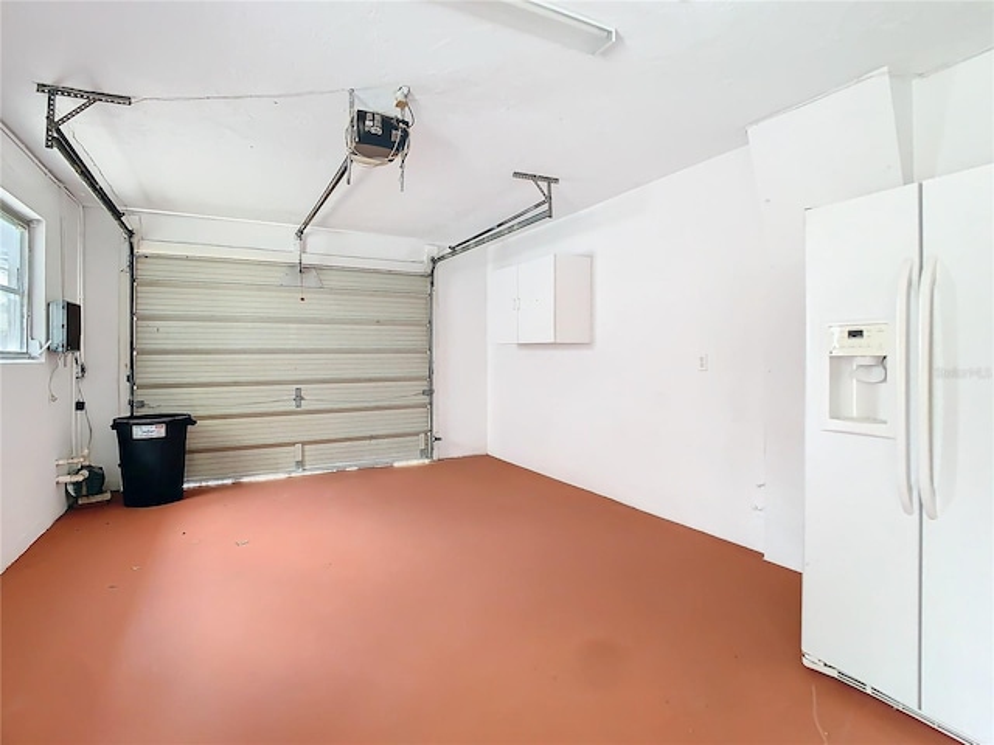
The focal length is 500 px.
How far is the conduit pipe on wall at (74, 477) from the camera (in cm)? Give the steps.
Endpoints: (56, 482), (88, 473)
Real size ≈ 27.0 cm
Size in pixels = √((88 - 56)² + (482 - 473)²) = 33 px
Distance = focal length × real size / size in pixels = 500 × 27.0 / 33 = 409.1 cm
